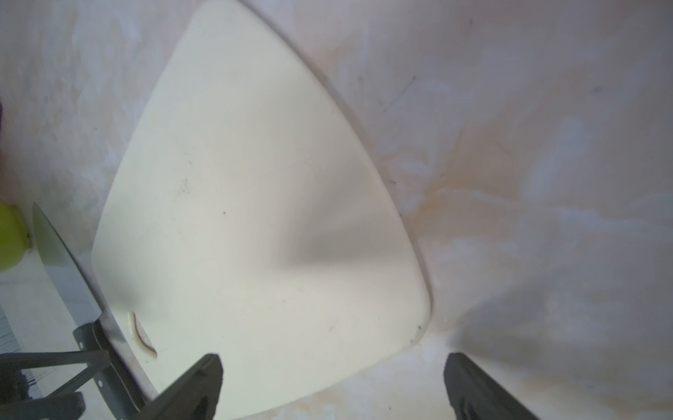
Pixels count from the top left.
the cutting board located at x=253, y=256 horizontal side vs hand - left
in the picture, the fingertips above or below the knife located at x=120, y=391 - above
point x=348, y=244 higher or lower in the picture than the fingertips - higher
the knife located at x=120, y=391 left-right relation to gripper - left
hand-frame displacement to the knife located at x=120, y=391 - left by 23 cm, down by 18 cm, forward by 8 cm
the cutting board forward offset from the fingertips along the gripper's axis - 5 cm
